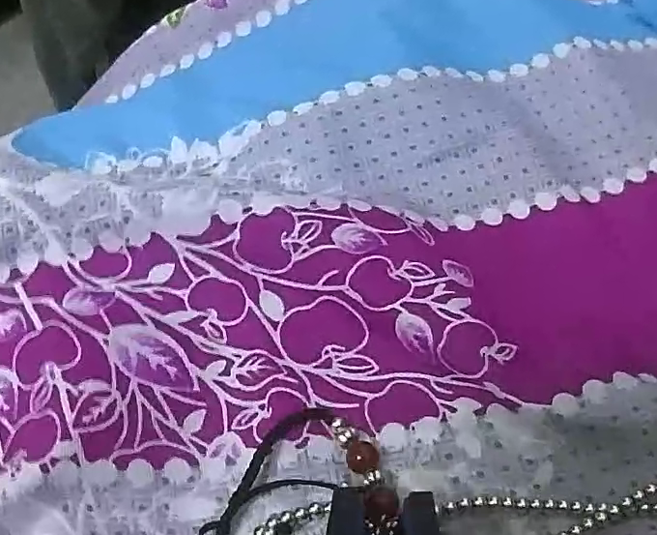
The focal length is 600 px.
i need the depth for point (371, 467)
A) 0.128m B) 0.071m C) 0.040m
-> A
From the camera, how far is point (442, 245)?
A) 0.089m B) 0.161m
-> B
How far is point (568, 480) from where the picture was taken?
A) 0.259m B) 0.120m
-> B
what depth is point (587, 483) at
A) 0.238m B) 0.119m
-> B
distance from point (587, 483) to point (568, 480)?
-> 0.005m
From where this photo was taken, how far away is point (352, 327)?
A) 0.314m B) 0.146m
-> B
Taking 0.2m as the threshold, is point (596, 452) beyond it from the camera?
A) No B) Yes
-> A
